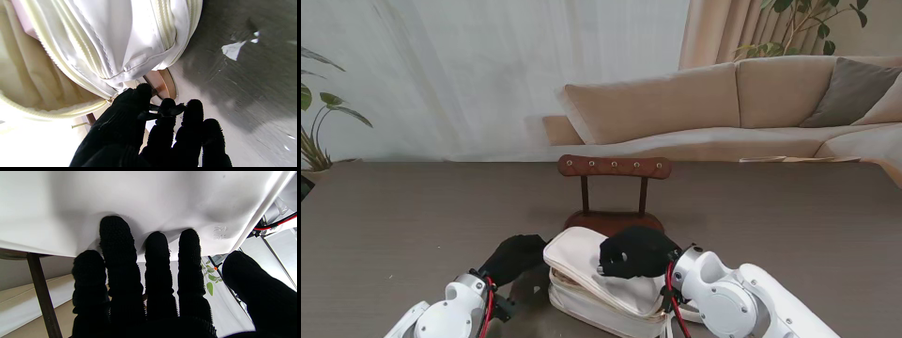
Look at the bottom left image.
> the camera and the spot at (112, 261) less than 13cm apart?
Yep
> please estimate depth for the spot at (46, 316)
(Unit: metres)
0.181m
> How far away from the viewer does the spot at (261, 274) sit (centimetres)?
6.1cm
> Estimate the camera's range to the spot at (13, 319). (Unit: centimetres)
29.3cm
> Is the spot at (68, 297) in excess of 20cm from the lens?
Yep
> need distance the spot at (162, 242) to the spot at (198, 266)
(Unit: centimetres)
3.3cm
